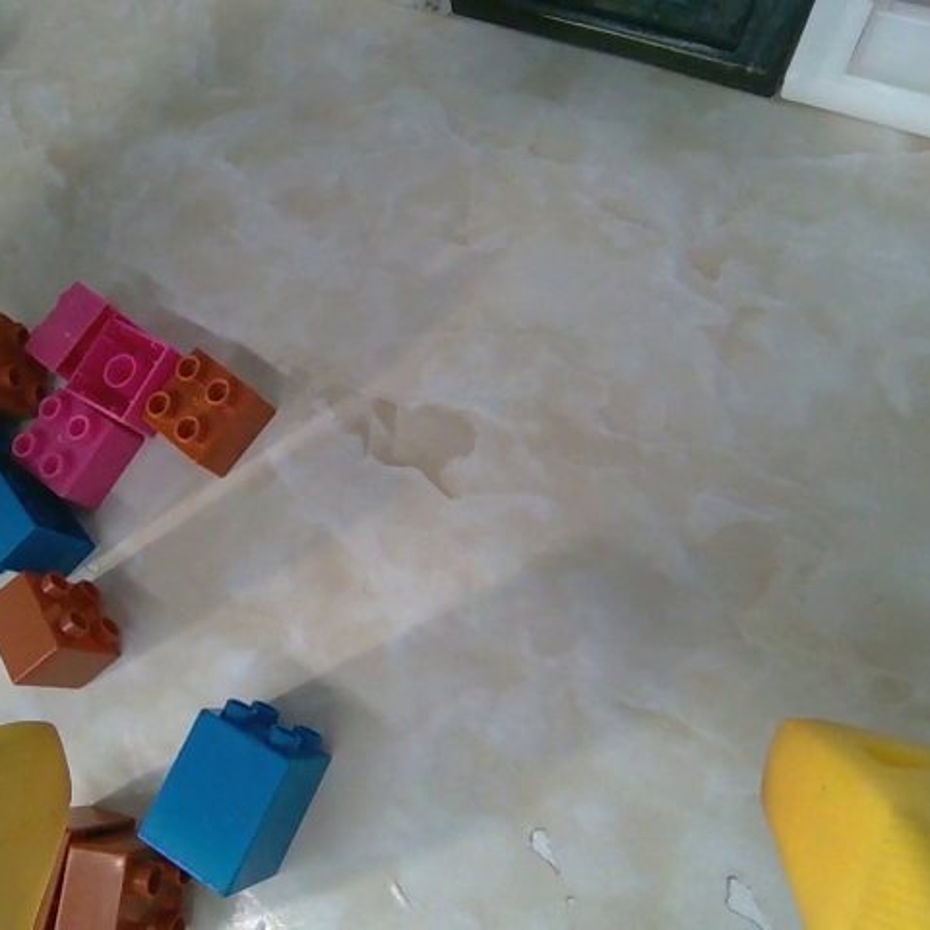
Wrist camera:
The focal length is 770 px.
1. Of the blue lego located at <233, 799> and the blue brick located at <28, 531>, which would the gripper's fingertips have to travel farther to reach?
The blue brick.
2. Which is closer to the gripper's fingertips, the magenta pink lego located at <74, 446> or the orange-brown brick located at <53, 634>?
The orange-brown brick.
